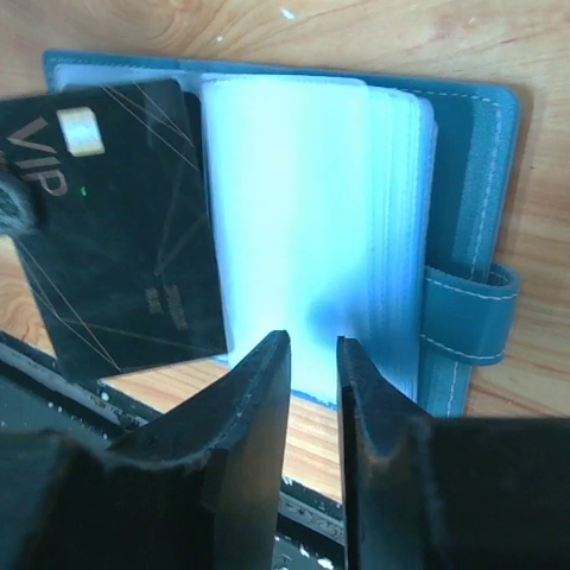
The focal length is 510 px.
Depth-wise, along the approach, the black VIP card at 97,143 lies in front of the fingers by 3.3 centimeters.
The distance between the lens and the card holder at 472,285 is 11.8 centimeters.
